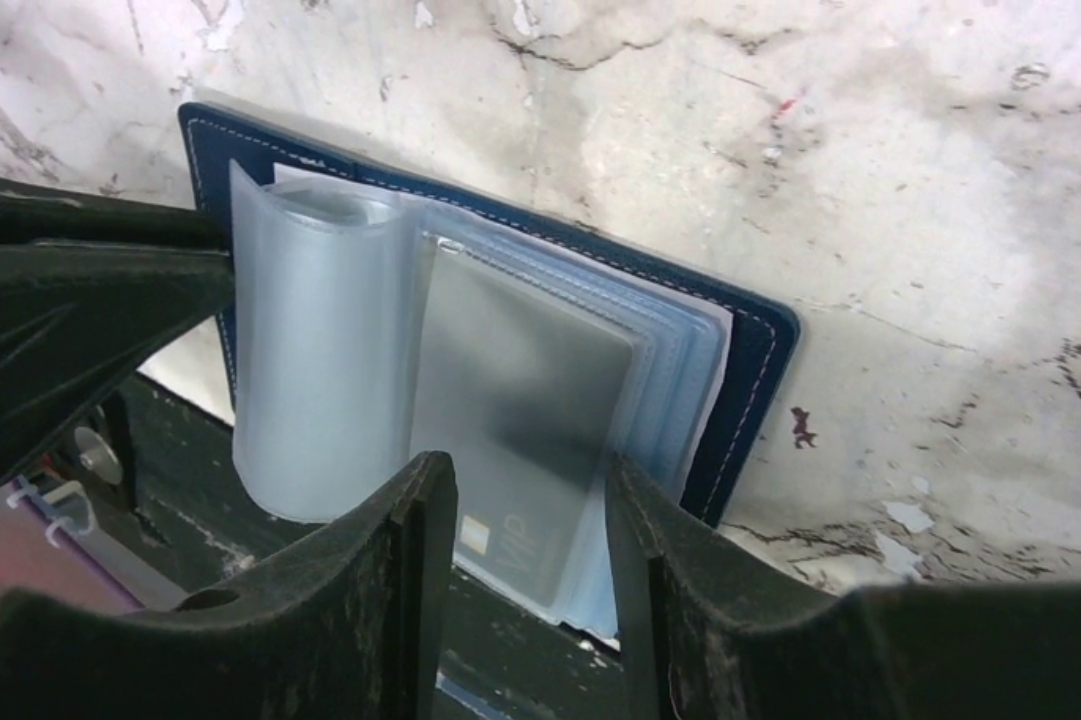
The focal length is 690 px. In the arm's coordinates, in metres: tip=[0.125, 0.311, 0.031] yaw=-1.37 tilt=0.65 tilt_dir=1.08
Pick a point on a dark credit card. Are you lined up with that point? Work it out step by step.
Dark credit card: pixel (517, 378)
Where the gripper would land if lowered straight down: (560, 439)
Offset right in the image ~ -0.011 m
Offset up in the image ~ 0.012 m
Image right, in the arm's axes = (cos(yaw), sin(yaw)) = (cos(-1.37), sin(-1.37)) = (0.199, -0.980)
Image up, in the arm's axes = (-sin(yaw), cos(yaw)) = (0.980, 0.199)
Move = offset right * image right + offset up * image up = -0.011 * (0.199, -0.980) + 0.012 * (0.980, 0.199) = (0.010, 0.013) m
New position = tip + move = (0.125, 0.311) + (0.010, 0.013) = (0.135, 0.324) m
Distance to move = sqrt(0.010**2 + 0.013**2) = 0.016 m
Lined up (within 0.02 m)? 0.016 < 0.02, so yes
